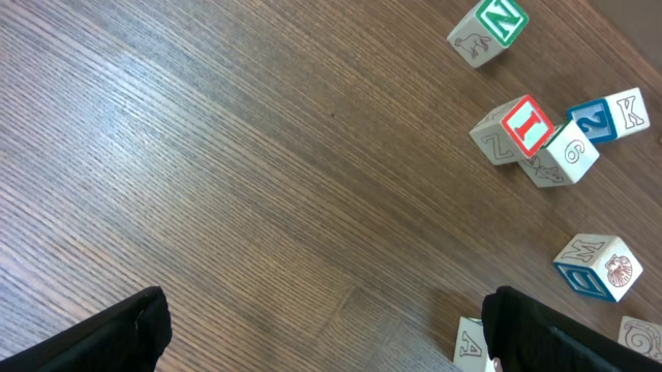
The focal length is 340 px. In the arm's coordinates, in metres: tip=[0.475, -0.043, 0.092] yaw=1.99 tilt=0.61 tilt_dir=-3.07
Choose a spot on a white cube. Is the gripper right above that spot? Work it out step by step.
White cube: pixel (557, 166)
Where the gripper would land: (288, 264)
Error right in the picture ≈ 0.163 m
Error up in the picture ≈ 0.060 m
Picture right, in the arm's axes = (cos(yaw), sin(yaw)) = (cos(1.99), sin(1.99)) = (-0.407, 0.913)
Picture up, in the arm's axes = (-sin(yaw), cos(yaw)) = (-0.913, -0.407)
Move = error right × picture right + error up × picture up = 0.163 × (-0.407, 0.913) + 0.060 × (-0.913, -0.407) = (-0.121, 0.124) m
New position = tip + move = (0.475, -0.043) + (-0.121, 0.124) = (0.354, 0.081) m
Length of the move = √((-0.121)² + 0.124²) = 0.173 m
Lined up (within 0.02 m)? 0.173 ≥ 0.02, so no
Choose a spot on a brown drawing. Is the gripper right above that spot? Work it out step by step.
Brown drawing: pixel (619, 265)
Where the gripper would land: (288, 264)
Error right in the picture ≈ 0.203 m
Error up in the picture ≈ -0.002 m
Picture right, in the arm's axes = (cos(yaw), sin(yaw)) = (cos(1.99), sin(1.99)) = (-0.407, 0.913)
Picture up, in the arm's axes = (-sin(yaw), cos(yaw)) = (-0.913, -0.407)
Move = error right × picture right + error up × picture up = 0.203 × (-0.407, 0.913) + (-0.002) × (-0.913, -0.407) = (-0.081, 0.186) m
New position = tip + move = (0.475, -0.043) + (-0.081, 0.186) = (0.394, 0.143) m
Length of the move = √((-0.081)² + 0.186²) = 0.203 m
Lined up (within 0.02 m)? 0.203 ≥ 0.02, so no
